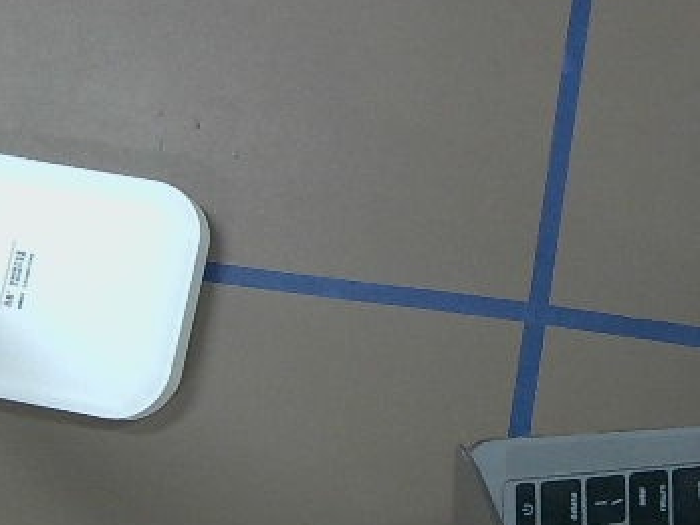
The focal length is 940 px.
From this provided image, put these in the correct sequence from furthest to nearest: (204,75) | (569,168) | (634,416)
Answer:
(204,75) > (569,168) > (634,416)

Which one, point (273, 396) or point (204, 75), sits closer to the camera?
point (273, 396)

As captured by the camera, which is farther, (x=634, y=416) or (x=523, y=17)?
(x=523, y=17)

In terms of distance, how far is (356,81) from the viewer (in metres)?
0.493

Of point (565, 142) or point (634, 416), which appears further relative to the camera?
point (565, 142)

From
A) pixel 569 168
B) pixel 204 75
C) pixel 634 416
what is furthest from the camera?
pixel 204 75

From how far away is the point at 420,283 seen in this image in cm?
46.6

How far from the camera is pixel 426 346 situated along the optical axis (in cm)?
45.9

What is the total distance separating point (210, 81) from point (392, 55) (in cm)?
9.6

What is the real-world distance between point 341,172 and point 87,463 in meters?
0.194

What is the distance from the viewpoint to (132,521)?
18.44 inches

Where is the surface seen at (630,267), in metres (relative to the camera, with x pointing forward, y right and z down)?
(0.448, 0.137, 0.002)

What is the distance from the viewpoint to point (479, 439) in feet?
1.460

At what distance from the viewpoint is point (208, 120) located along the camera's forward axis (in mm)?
503

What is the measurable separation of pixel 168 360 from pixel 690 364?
25.4cm

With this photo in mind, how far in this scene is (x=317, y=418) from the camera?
1.515ft

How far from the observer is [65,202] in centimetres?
49.1

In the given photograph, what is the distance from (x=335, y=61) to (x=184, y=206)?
108 millimetres

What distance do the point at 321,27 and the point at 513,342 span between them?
0.193 m

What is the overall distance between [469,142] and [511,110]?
0.027 metres

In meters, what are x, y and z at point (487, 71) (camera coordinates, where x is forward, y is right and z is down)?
(0.481, 0.070, -0.097)

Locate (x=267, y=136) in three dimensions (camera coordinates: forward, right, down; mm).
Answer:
(495, -42, -65)

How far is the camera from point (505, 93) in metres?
0.477
